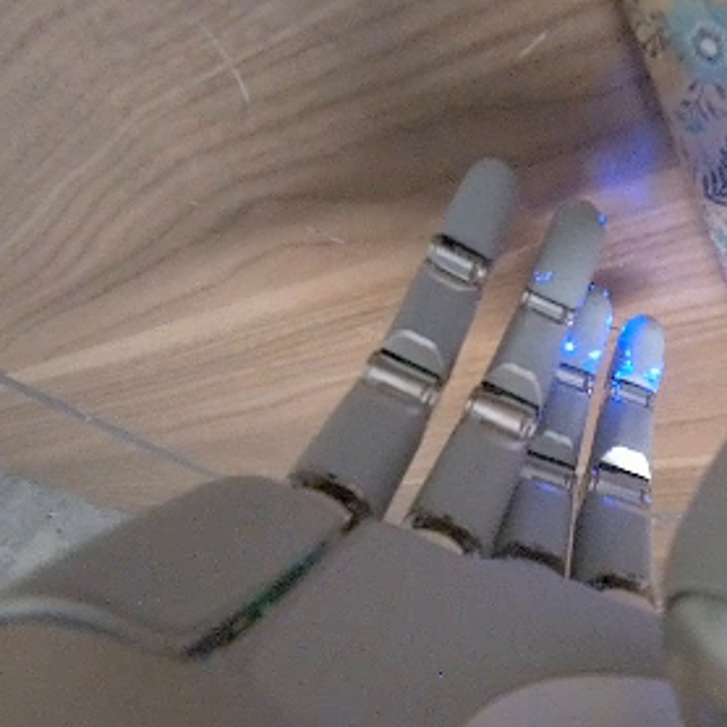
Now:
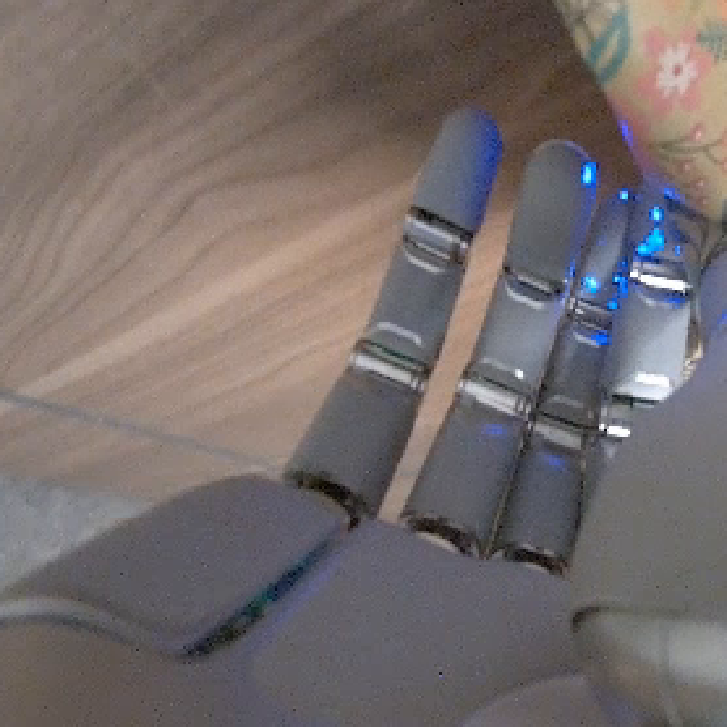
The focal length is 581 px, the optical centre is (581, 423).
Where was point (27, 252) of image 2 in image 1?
[59, 231]
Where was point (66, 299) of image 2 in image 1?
[87, 287]
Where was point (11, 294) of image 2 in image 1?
[30, 271]
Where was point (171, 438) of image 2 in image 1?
[159, 449]
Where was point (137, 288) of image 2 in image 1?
[165, 289]
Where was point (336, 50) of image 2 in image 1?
[441, 81]
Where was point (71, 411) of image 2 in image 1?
[61, 404]
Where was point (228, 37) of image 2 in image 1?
[331, 47]
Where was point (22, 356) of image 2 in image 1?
[24, 338]
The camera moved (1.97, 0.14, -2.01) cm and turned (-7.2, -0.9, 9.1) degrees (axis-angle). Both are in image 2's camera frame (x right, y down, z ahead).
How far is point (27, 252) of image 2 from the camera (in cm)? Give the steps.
Same point in image 1: (59, 231)
Lens distortion: small, but non-square pixels can throw off triangulation
Estimated depth ≈ 23.7 cm
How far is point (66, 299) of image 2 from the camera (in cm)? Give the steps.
Same point in image 1: (87, 287)
Lens distortion: small, but non-square pixels can throw off triangulation
Estimated depth ≈ 26.8 cm
